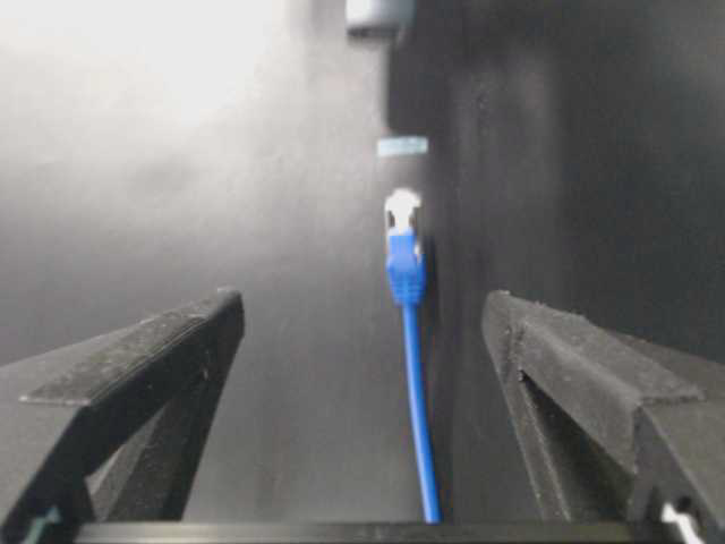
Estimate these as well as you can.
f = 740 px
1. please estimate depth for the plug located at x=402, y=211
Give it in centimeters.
~24 centimeters
